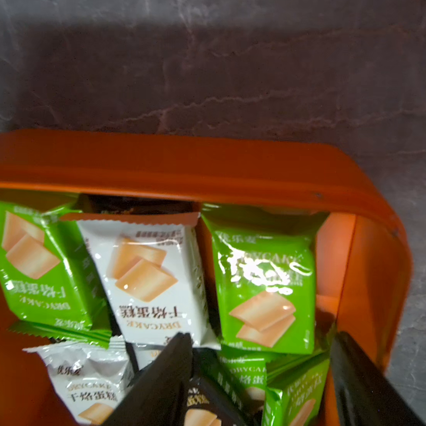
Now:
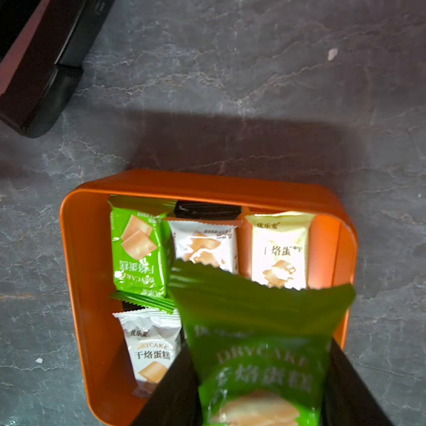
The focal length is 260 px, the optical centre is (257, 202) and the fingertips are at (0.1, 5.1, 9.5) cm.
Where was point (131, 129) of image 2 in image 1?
out of view
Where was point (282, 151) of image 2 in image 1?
[263, 87]
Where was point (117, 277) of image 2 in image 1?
[12, 300]
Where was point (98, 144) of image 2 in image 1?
out of view
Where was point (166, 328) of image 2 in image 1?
[107, 363]
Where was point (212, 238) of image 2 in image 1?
[151, 246]
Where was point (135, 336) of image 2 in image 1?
[63, 375]
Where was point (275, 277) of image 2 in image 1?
[265, 308]
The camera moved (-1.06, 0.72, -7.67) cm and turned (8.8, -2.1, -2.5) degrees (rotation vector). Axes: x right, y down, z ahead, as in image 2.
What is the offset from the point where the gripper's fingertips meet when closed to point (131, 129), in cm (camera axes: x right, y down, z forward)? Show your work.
Match in image 1: out of view, so can't triangulate
Depth by eye ≈ 20.6 cm
Right of the camera ≈ -10.0 cm
Down from the camera ≈ -5.4 cm
Offset = (right, down, depth) - fingertips = (-10.0, -5.4, 20.6) - (0.1, 5.1, 9.5) = (-10.1, -10.5, 11.1) cm
Is that point where the fingertips would close? no
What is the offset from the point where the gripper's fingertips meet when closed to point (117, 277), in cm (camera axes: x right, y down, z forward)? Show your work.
Match in image 1: (12, 300)
Lens distortion: small
Corrected for the turn = (12, 300) rotated by (-8.8, 2.1, 2.5) degrees = (8, 333)
Shift in x = 8 - 117 = -109 px
Pixels from centre = 8 - 257 = -249 px
Depth = (focal length × move right - pixels from centre × move ahead) / shift = (260 × (-1.06) - (-249) × (-7.67)) / (-109) = (-275.6 - 1909.83) / (-109) = -2185.43 / (-109) = 20.0 cm
Right of the camera ≈ -10.8 cm
Down from the camera ≈ 5.4 cm
Offset = (right, down, depth) - fingertips = (-10.8, 5.4, 20.0) - (0.1, 5.1, 9.5) = (-10.9, 0.3, 10.5) cm
Is that point where the fingertips would close? no
